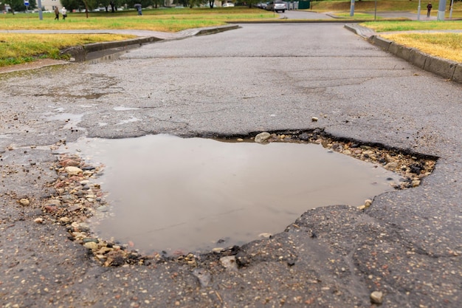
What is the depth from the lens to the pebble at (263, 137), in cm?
434.0
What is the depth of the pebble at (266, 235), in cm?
259.2
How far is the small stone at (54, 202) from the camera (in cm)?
287.5
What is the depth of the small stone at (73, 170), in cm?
342.4
